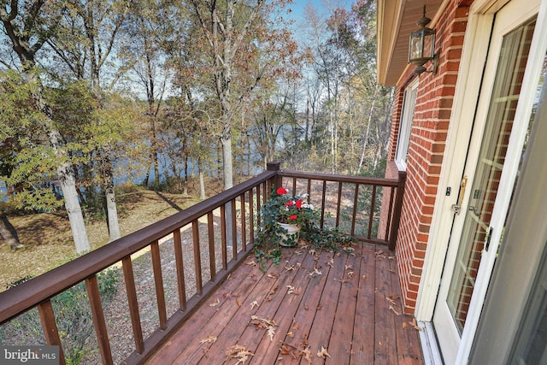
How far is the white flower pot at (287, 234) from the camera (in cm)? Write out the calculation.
Endpoints: (289, 223), (289, 247)
Physical size ≈ 26.4 cm
Size in the image = 247 − 223 = 24 px
Focal length ≈ 260 px
Distance from the camera = focal length × physical size / size in the image = 260 × 26.4 / 24 = 286.0 cm
